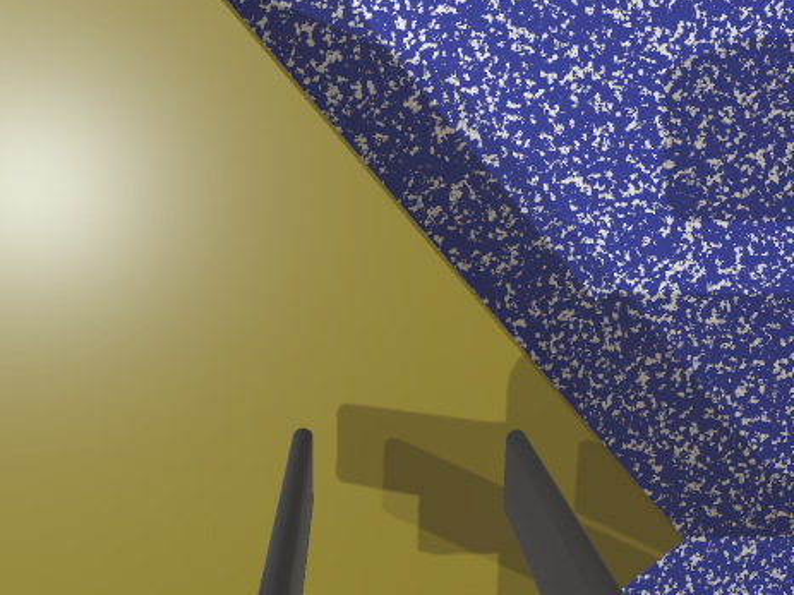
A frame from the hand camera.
<question>From the wrist cam's point of view, where is the box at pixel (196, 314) relative to the gripper's aim, horizontally and vertically, in cm? Return JSON. Positive means right and down.</question>
<answer>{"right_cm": -3.9, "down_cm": -2.5}</answer>
<question>how to center the jaws on the spot at pixel (311, 554)? left or right, up or down, how much
Report lengths in cm. Return JSON. Count right and down as positive.</question>
<answer>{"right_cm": -1.8, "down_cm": 2.4}</answer>
<question>What direction, left or right, puts the gripper in line with the spot at pixel (750, 460)? Return JSON.</question>
<answer>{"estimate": "right"}</answer>
<question>Quick check: fingertips to the box, along the approach axis, how far, in cm? Return JSON.</question>
<answer>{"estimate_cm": 1.4}</answer>
